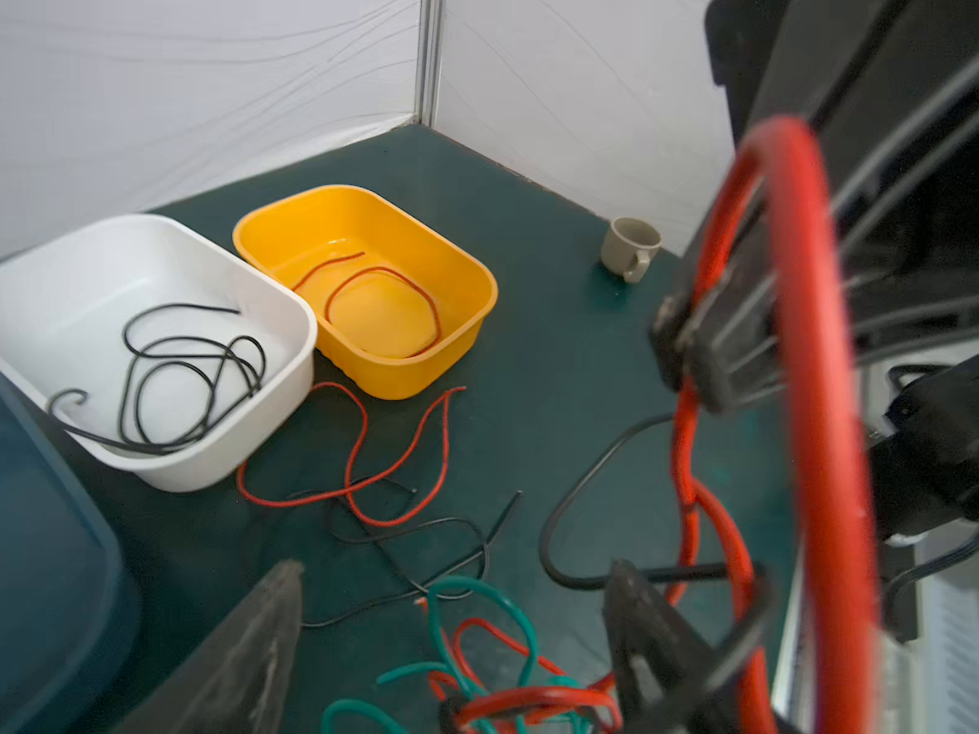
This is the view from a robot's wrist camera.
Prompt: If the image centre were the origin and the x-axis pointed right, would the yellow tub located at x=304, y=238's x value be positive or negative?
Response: Negative.

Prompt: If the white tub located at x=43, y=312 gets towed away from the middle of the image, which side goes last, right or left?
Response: Right.

